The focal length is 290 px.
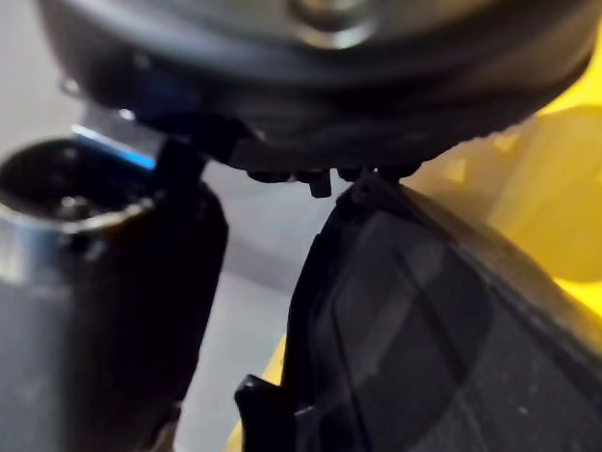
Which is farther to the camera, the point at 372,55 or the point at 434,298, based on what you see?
the point at 434,298

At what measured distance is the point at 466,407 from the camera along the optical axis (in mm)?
67

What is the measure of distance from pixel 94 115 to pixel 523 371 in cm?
10.1

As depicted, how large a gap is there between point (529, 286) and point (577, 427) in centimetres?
3.8

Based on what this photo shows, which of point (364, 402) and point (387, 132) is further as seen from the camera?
point (364, 402)

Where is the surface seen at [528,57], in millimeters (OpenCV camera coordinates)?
(38, -28, 48)

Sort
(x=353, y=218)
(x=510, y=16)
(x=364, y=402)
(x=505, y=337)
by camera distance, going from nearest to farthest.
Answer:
(x=510, y=16)
(x=505, y=337)
(x=364, y=402)
(x=353, y=218)

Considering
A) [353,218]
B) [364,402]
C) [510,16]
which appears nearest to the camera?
[510,16]

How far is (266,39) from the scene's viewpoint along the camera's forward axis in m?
0.046

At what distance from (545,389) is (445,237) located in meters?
0.046

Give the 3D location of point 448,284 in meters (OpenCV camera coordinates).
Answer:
(0.039, 0.016, 0.077)

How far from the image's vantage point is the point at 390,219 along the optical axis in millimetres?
99

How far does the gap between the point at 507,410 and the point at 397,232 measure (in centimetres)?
6.1

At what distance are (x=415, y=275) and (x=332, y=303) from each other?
32mm

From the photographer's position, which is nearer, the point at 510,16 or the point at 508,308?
the point at 510,16

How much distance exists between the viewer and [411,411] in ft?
0.244

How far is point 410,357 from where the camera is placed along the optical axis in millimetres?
80

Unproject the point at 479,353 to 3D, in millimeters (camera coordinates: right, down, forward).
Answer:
(43, 31, 69)

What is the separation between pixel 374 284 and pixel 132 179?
0.237ft

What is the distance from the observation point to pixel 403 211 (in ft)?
0.313

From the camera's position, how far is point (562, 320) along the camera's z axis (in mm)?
58

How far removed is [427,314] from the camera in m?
0.081

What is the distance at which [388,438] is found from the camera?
0.076m
